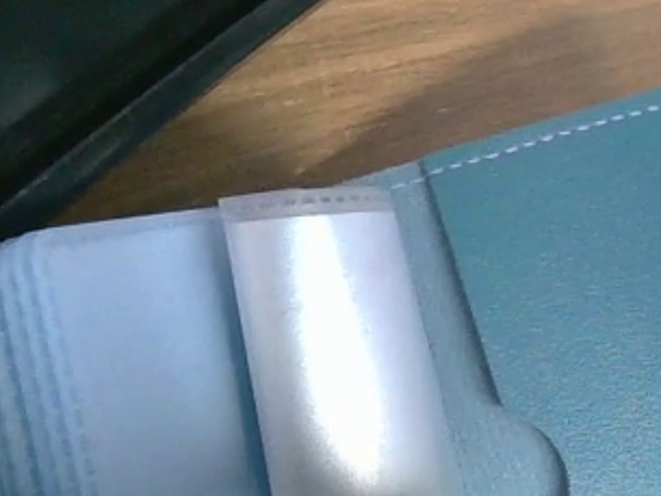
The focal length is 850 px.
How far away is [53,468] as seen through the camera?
85 millimetres

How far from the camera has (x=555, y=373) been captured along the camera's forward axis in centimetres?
12.4

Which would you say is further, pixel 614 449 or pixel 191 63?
pixel 614 449

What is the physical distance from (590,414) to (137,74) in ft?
0.258

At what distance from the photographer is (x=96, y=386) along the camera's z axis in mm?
87

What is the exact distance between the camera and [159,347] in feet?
0.294

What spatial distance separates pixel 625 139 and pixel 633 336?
3.1cm

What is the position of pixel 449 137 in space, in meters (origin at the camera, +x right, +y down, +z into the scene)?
(0.021, -0.019, 0.151)

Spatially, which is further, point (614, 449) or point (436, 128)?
point (436, 128)

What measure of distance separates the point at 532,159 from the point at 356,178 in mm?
28

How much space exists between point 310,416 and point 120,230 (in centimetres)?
2.7

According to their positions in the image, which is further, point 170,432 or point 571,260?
point 571,260

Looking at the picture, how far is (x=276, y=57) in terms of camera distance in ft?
0.450

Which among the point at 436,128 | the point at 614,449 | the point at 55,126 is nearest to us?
the point at 55,126

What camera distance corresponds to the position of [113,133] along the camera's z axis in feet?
0.290

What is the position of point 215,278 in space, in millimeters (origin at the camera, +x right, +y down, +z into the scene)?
(-12, 3, 93)

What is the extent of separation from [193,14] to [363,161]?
0.176 feet

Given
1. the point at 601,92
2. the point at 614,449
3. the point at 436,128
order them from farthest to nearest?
the point at 601,92 > the point at 436,128 > the point at 614,449

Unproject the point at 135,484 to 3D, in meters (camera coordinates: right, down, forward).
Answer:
(-0.020, 0.024, 0.088)

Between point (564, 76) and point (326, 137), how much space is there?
0.057m

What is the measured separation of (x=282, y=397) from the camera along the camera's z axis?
0.298 feet

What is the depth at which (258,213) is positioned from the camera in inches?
3.67

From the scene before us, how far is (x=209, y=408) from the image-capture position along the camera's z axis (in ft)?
0.299
